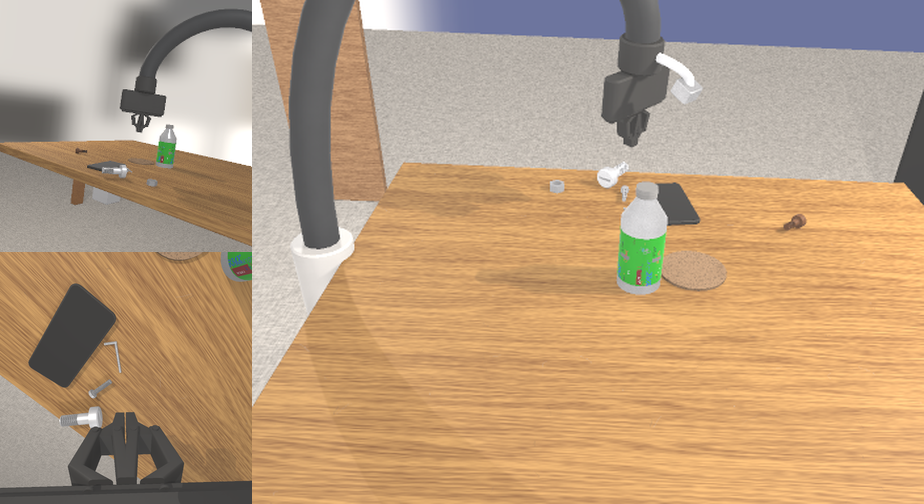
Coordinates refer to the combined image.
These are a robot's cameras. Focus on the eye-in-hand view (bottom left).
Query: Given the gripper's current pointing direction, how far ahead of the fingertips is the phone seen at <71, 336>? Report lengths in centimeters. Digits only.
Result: 12.1
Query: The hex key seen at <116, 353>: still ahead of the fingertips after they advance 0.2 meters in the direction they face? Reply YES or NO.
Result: NO
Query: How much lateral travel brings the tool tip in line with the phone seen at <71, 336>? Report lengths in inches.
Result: 2.9 left
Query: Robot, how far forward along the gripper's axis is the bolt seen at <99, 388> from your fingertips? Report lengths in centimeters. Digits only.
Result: 12.3
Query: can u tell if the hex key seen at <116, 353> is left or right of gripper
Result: left
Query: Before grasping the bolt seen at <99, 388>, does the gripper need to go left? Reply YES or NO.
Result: YES
